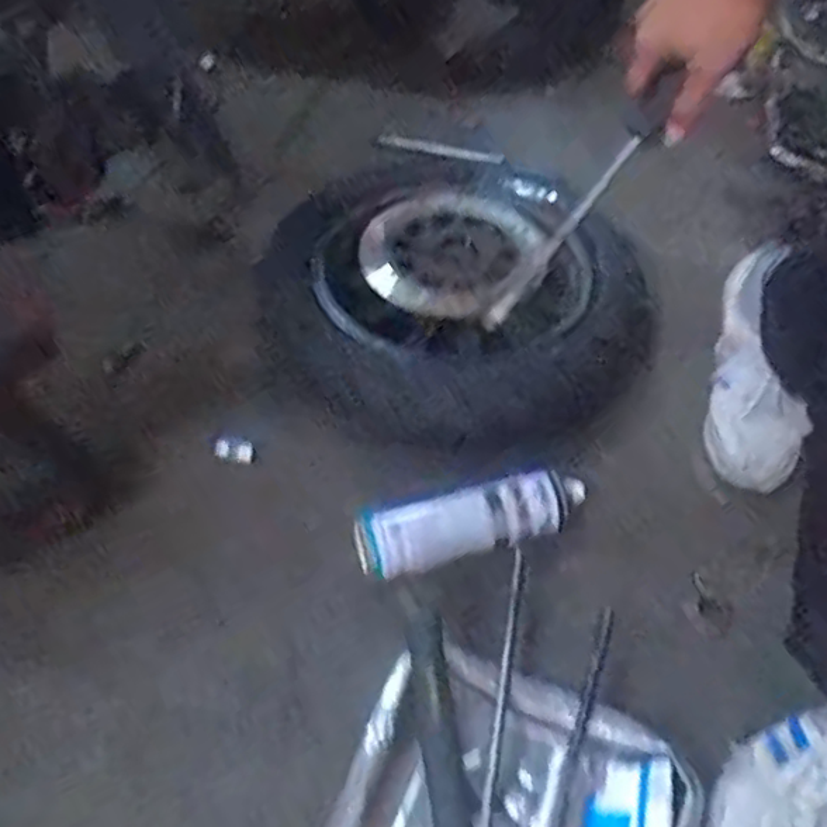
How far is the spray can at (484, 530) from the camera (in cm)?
79.4
